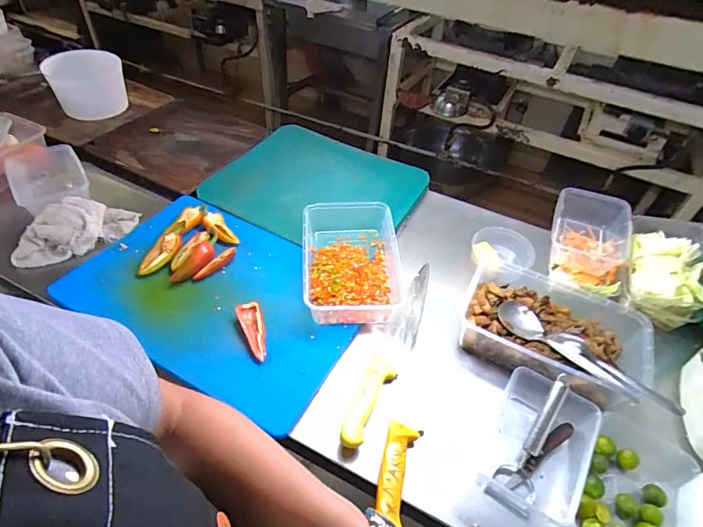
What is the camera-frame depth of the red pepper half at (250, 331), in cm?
62.6
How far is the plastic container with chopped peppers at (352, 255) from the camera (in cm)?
70.4
